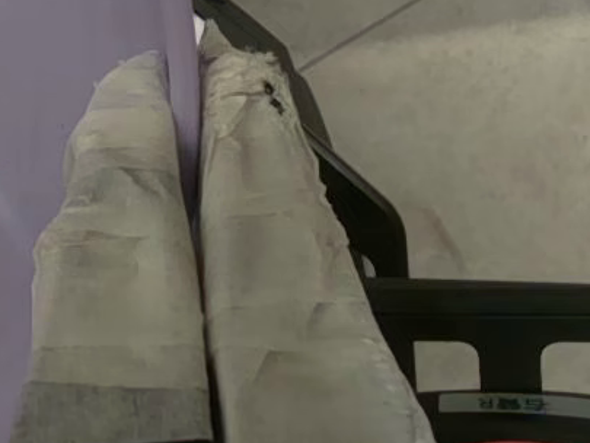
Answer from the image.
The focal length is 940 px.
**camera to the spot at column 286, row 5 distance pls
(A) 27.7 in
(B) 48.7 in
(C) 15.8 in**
A

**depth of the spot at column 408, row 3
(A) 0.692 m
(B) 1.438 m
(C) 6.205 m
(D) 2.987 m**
A

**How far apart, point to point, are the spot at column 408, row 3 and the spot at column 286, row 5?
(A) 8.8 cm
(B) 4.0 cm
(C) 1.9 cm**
A

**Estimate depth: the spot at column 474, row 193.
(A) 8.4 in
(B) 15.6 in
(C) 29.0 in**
C

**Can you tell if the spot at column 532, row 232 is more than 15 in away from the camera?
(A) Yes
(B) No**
A

